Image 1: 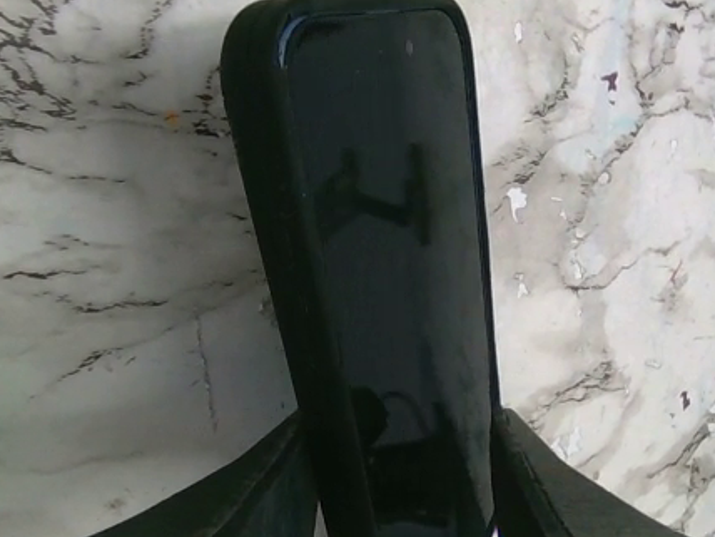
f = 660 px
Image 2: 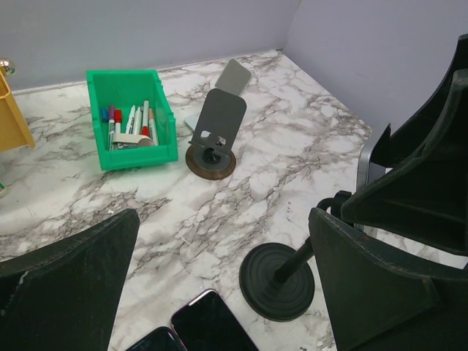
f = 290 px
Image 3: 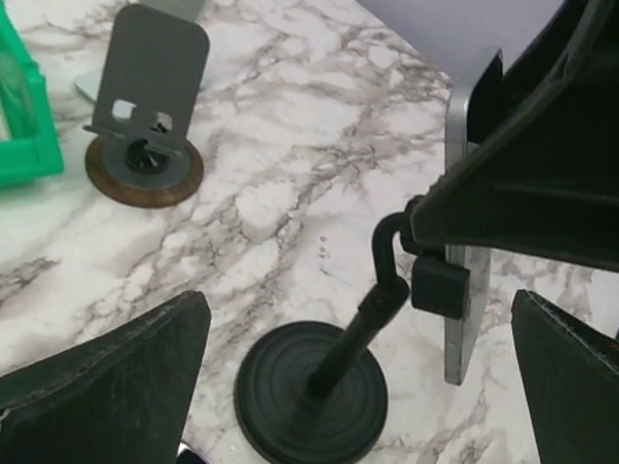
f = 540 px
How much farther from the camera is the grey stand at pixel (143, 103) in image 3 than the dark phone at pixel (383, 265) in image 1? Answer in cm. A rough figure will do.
27 centimeters.
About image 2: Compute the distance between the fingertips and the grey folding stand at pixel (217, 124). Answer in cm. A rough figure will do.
About 34 centimeters.
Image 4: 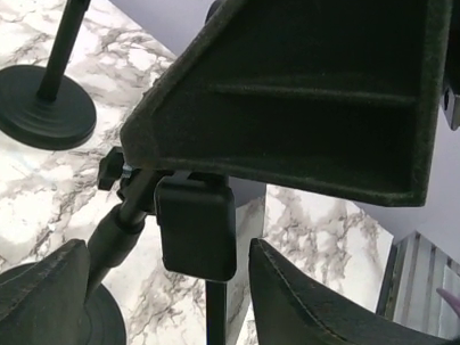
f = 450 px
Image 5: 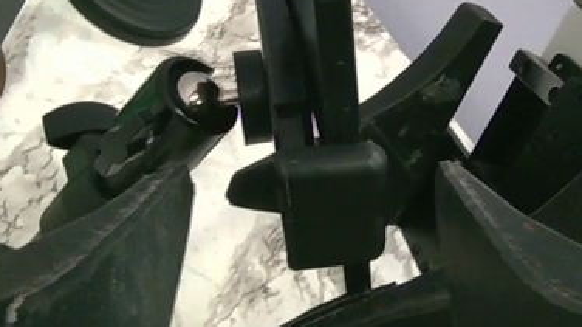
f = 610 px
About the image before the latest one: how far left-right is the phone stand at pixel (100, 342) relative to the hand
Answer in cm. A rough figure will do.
Left: 6 centimeters.
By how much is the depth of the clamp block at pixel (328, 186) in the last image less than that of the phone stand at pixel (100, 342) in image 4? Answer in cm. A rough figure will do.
19 centimeters.
